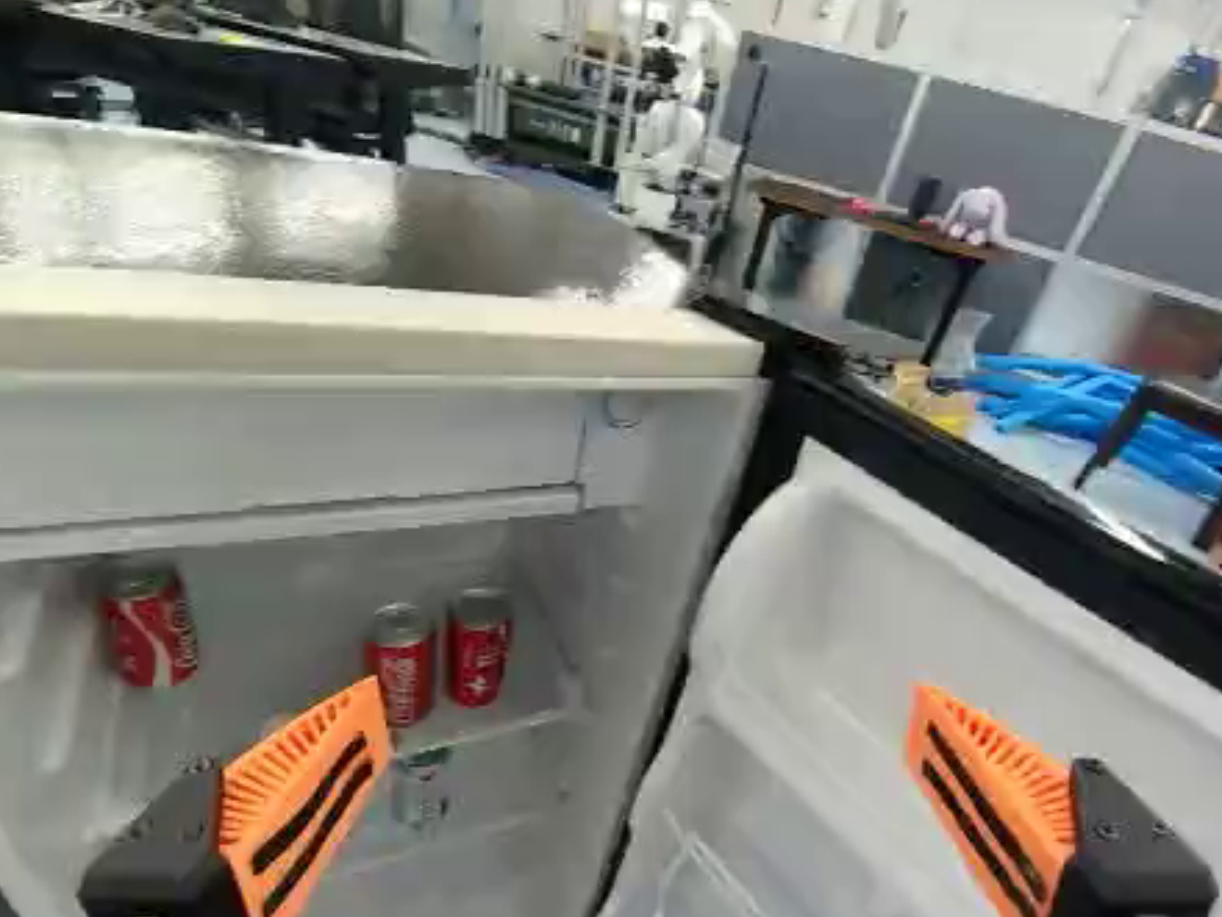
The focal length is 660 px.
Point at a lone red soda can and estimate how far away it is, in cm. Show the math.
Pixel: (151, 629)
Opposite edges: (141, 568), (158, 684)
Size in pixels = sqrt((158 - 141)^2 + (684 - 568)^2) = 117 px
Physical size: about 10.1 cm
Distance = focal length * physical size / size in pixels = 660 * 10.1 / 117 = 57.0 cm
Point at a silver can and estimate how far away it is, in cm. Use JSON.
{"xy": [417, 787], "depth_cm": 65.6}
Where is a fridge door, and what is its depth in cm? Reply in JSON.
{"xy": [928, 598], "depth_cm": 34.1}
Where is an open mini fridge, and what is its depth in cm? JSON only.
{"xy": [248, 323], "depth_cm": 25.3}
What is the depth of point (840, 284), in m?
3.279
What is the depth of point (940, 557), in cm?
32.3
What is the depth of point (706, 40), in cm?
253.0
